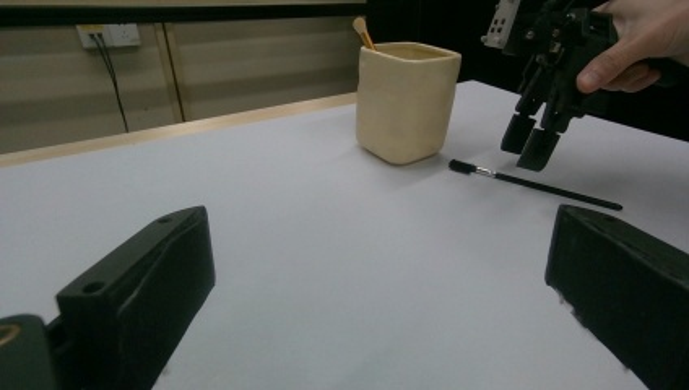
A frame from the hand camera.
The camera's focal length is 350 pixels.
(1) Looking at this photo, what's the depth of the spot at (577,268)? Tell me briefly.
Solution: The range from the camera to the spot at (577,268) is 8.1 cm.
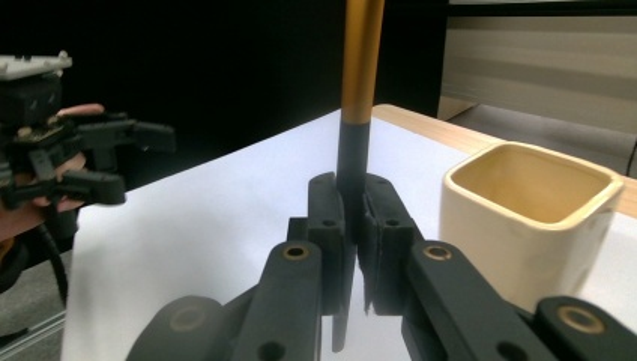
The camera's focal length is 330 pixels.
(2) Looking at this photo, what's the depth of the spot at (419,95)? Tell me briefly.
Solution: The range from the camera to the spot at (419,95) is 127.2 cm.
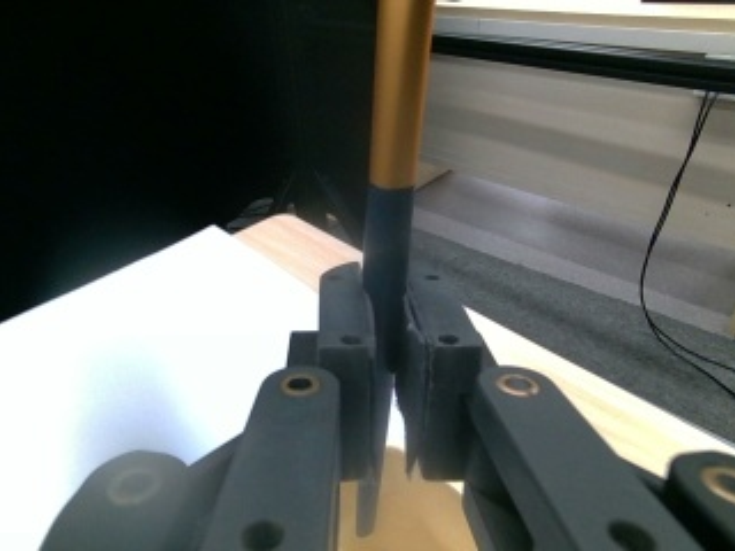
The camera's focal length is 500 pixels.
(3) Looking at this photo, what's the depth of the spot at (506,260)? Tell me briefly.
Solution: The range from the camera to the spot at (506,260) is 164.3 cm.
